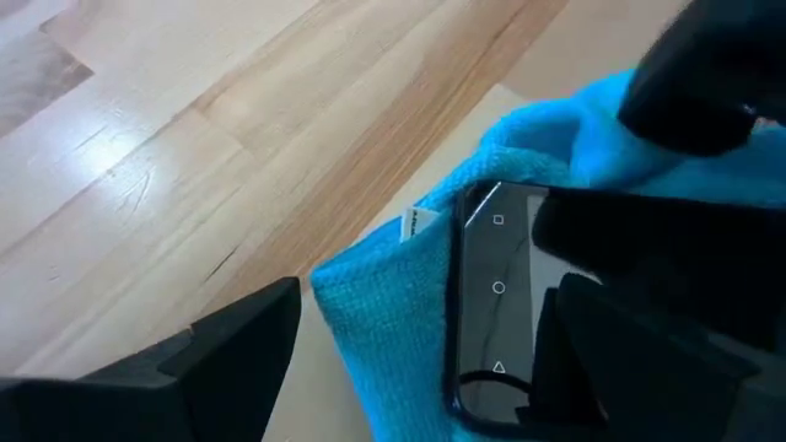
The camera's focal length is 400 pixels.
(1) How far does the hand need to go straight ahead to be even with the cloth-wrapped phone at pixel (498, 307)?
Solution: 0.005m
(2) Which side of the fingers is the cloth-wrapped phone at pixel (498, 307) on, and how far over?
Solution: 0.020m to the right
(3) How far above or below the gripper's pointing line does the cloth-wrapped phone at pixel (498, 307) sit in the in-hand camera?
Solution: 0.007m down
